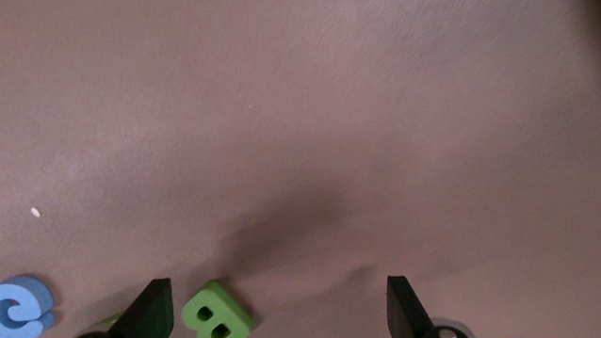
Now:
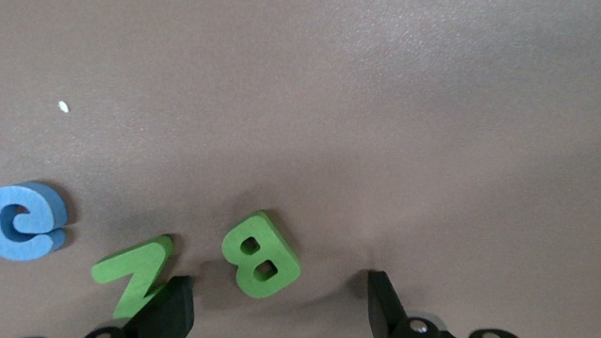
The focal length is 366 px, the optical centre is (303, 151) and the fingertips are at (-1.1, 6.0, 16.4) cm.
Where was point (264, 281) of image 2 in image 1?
out of view
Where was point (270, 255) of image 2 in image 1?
[223, 320]
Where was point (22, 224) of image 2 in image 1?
[15, 314]
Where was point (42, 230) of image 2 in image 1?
[32, 317]
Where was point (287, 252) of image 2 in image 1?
[237, 316]
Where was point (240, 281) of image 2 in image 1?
out of view
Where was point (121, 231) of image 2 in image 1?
[101, 306]
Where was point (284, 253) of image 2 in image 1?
[234, 317]
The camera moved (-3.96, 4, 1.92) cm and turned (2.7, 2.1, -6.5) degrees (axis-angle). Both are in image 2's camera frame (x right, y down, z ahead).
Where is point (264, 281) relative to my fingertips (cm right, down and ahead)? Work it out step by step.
In image 1: out of view, so can't triangulate
Depth ~ 14.6 cm
Right of the camera = (x - centre x) * depth / focal length = (264 - 303) * 14.6 / 366 = -1.6 cm
Down from the camera = (y - centre y) * depth / focal length = (281 - 151) * 14.6 / 366 = 5.2 cm
From the fingertips = (right, down, depth) - fingertips = (-1.6, 5.2, 14.6) - (-1.1, 6.0, 16.4) = (-0.5, -0.8, -1.8) cm
Between the fingers? yes
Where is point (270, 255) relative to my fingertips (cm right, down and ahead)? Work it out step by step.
In image 1: (223, 320)
Lens distortion: small
With the camera's turn undone = (223, 320) rotated by (-2.7, -2.1, 6.5) degrees = (187, 332)
Shift in x = 187 - 270 = -83 px
Pixels from centre = 187 - 303 = -116 px
Depth = (focal length * move right - pixels from centre * move ahead) / shift = (366 * (-3.96) - (-116) * 1.92) / (-83) = (-1449.36 - (-222.72)) / (-83) = -1226.64 / (-83) = 14.8 cm
Right of the camera = (x - centre x) * depth / focal length = (270 - 303) * 14.8 / 366 = -1.3 cm
Down from the camera = (y - centre y) * depth / focal length = (255 - 151) * 14.8 / 366 = 4.2 cm
From the fingertips = (right, down, depth) - fingertips = (-1.3, 4.2, 14.8) - (-1.1, 6.0, 16.4) = (-0.2, -1.8, -1.6) cm
Between the fingers? no
